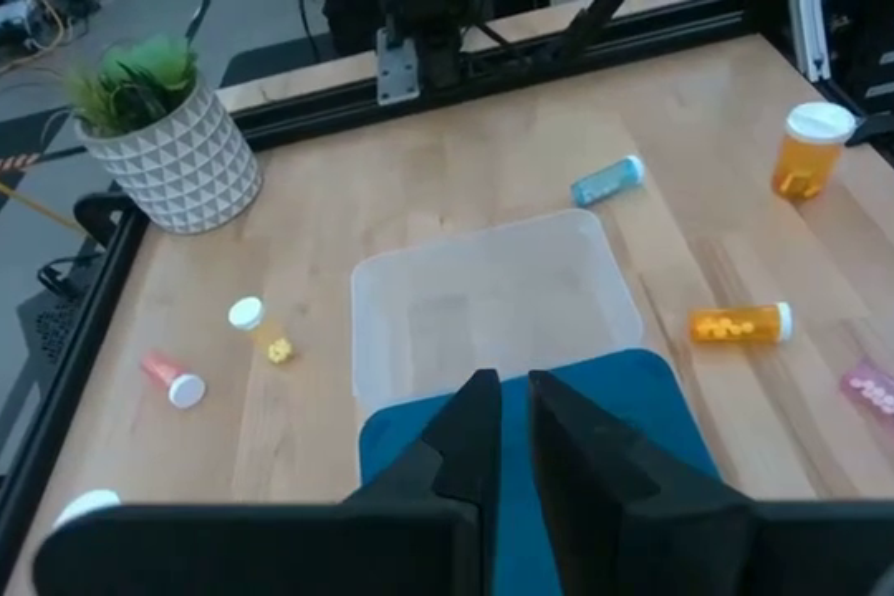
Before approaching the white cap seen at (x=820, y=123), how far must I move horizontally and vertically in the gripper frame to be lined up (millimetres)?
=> right by 256 mm / up by 46 mm
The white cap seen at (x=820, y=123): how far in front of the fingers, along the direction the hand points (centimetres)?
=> 32.7 cm
